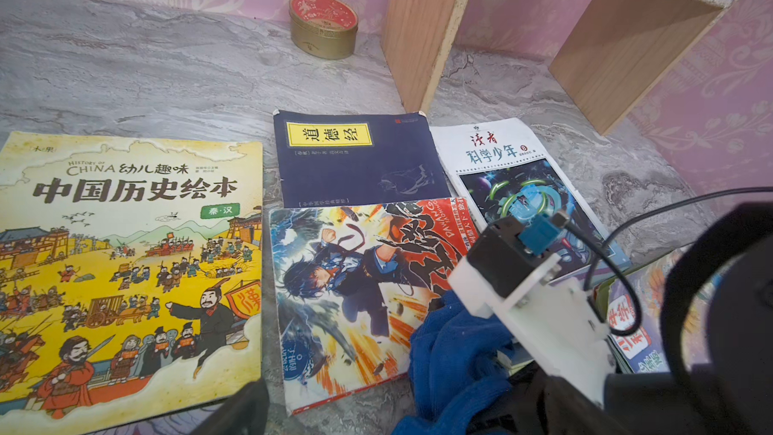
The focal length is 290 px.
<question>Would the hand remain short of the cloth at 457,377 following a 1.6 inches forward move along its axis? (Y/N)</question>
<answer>Y</answer>
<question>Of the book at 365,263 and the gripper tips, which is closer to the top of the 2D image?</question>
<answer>The book at 365,263 is closer to the top edge than the gripper tips.</answer>
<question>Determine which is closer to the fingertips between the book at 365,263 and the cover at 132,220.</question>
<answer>That would be the book.</answer>
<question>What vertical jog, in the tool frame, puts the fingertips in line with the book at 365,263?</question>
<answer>The TCP, moving up or down in the tool frame to center on the book at 365,263, needs to go 2.1 inches down.</answer>
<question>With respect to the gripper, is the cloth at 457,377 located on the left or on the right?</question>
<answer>The answer is right.</answer>
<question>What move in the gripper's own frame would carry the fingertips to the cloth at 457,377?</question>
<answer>The gripper should go 1.3 inches right, 3.2 inches down and 2.7 inches forward.</answer>
